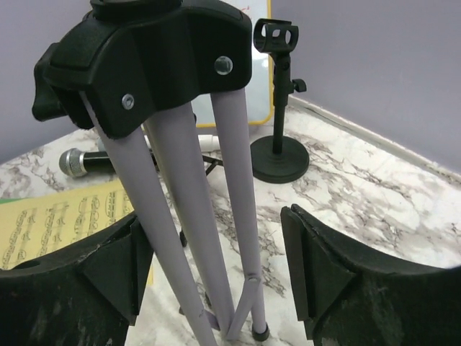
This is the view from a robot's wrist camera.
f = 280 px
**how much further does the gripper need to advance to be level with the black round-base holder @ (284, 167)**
23.1 centimeters

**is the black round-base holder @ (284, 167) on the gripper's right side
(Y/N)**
Y

